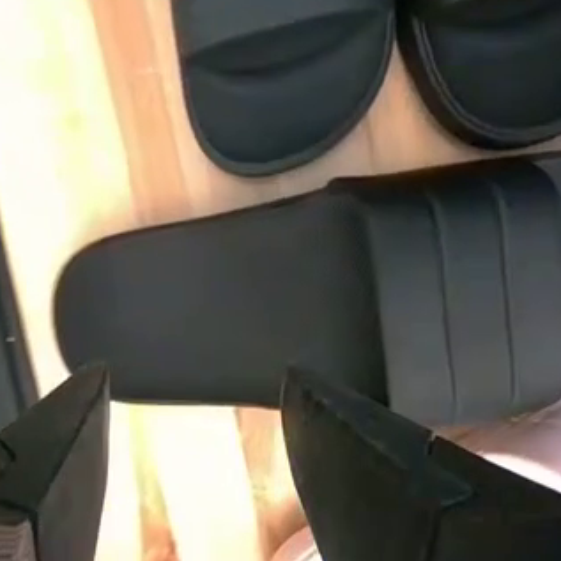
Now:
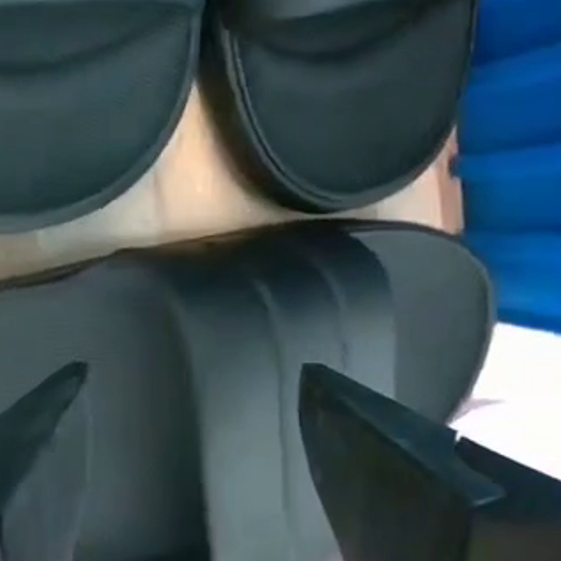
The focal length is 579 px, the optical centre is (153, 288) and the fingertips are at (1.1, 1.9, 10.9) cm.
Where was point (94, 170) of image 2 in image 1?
[312, 132]
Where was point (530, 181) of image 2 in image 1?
out of view
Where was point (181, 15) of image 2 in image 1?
[379, 13]
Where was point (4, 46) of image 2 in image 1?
[257, 57]
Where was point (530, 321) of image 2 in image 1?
out of view
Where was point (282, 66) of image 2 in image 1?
[469, 35]
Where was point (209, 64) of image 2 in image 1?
[406, 44]
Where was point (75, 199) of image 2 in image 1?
[299, 151]
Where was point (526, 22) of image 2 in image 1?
out of view
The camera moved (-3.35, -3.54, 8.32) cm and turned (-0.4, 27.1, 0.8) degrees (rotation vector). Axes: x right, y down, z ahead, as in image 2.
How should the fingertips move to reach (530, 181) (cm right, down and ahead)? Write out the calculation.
Same point in image 1: out of view, so can't triangulate
Estimated depth ≈ 20.8 cm
Right of the camera ≈ 13.7 cm
Down from the camera ≈ -3.9 cm
Offset = (right, down, depth) − fingertips = (13.7, -3.9, 20.8) − (1.1, 1.9, 10.9) = (12.6, -5.8, 9.9) cm
Would closing now pinch that exact spot? no
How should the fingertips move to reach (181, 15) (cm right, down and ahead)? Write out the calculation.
Same point in image 1: (379, 13)
Lens distortion: small
With the camera's turn undone = (379, 13) rotated by (0.4, -27.1, -0.8) degrees = (91, 24)
Parallax in x = 91 − 181 = -90 px
Pixels from centre = 91 − 153 = -62 px
Depth = (focal length × move right − pixels from centre × move ahead) / parallax = (579 × (-3.35) − (-62) × 8.32) / (-90) = (-1939.65 − (-515.84)) / (-90) = -1423.81 / (-90) = 15.8 cm
Right of the camera = (x − centre x) × depth / focal length = (181 − 153) × 15.8 / 579 = 0.8 cm
Down from the camera = (y − centre y) × depth / focal length = (15 − 288) × 15.8 / 579 = -7.4 cm
Offset = (right, down, depth) − fingertips = (0.8, -7.4, 15.8) − (1.1, 1.9, 10.9) = (-0.3, -9.3, 4.9) cm
Would closing now pinch that exact spot? no
